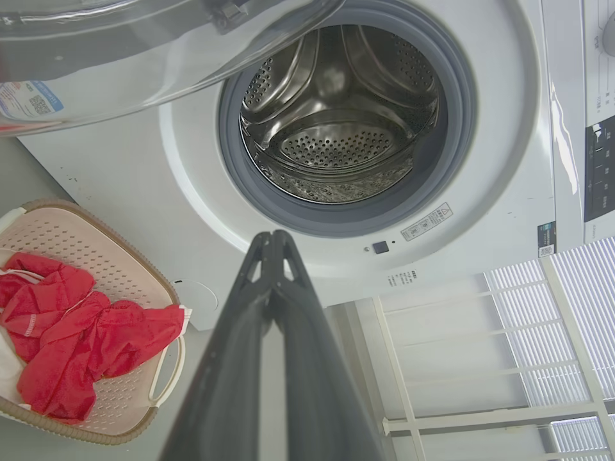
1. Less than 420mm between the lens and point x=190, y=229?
no
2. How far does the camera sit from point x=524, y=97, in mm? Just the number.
390
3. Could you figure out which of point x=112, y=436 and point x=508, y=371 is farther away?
point x=508, y=371
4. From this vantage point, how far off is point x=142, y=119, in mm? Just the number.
417
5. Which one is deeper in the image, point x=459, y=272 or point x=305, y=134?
point x=305, y=134
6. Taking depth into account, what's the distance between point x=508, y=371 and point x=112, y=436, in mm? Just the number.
2079
